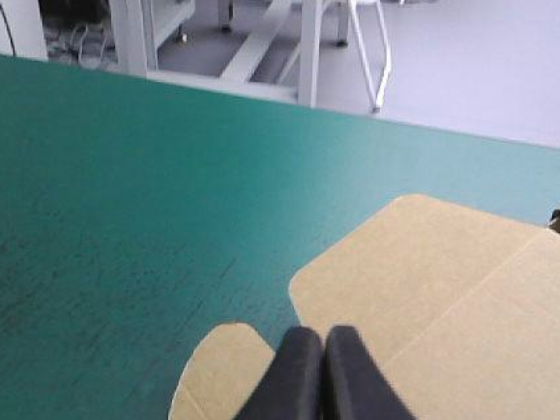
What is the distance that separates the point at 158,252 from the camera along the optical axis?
21.17 inches

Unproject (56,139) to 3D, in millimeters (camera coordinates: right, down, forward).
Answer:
(-224, -71, 671)

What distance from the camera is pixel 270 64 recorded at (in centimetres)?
248.6

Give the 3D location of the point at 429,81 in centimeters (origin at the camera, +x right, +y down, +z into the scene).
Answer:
(56.4, -48.5, 243.9)

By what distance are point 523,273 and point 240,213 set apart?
264 millimetres

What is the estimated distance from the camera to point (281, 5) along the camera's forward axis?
116.32 inches

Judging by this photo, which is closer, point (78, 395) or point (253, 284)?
point (78, 395)

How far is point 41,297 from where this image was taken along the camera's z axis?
0.492 m

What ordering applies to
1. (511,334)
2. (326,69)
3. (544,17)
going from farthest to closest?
1. (544,17)
2. (326,69)
3. (511,334)

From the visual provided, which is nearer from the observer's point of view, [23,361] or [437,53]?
[23,361]

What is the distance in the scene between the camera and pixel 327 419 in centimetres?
10.1

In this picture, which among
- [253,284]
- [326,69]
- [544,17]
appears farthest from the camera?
[544,17]

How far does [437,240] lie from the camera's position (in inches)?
17.42

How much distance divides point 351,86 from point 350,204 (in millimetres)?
1835

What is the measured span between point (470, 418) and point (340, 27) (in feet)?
8.223

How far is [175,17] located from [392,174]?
7.000 feet

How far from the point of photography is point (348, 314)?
420 mm

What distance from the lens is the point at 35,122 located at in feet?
2.293

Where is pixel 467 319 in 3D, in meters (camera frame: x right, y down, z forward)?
(0.114, 0.066, 0.392)

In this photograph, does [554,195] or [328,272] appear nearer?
[328,272]

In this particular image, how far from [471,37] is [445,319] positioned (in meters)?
2.665

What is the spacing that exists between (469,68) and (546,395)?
2385 mm

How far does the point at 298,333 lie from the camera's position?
4.53 inches
